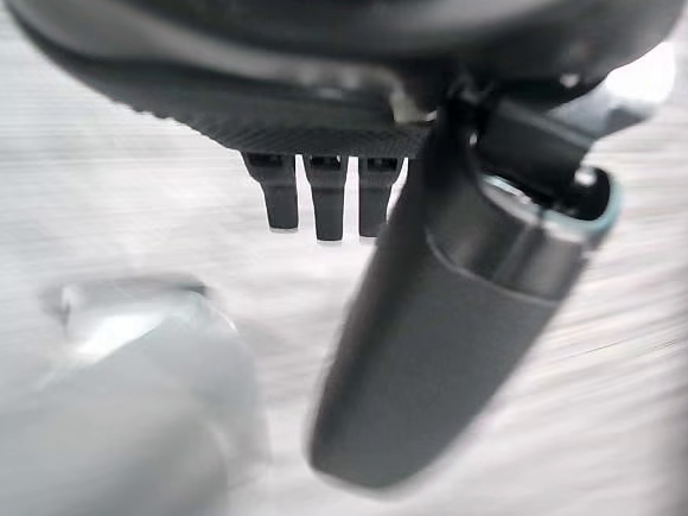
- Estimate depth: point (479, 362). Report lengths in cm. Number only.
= 5.9
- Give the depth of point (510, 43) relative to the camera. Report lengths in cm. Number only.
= 4.6
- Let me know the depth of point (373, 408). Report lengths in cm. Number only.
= 6.8
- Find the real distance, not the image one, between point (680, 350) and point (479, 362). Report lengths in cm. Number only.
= 130.3
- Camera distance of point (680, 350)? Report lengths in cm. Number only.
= 95.2
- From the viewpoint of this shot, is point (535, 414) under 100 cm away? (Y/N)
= Y
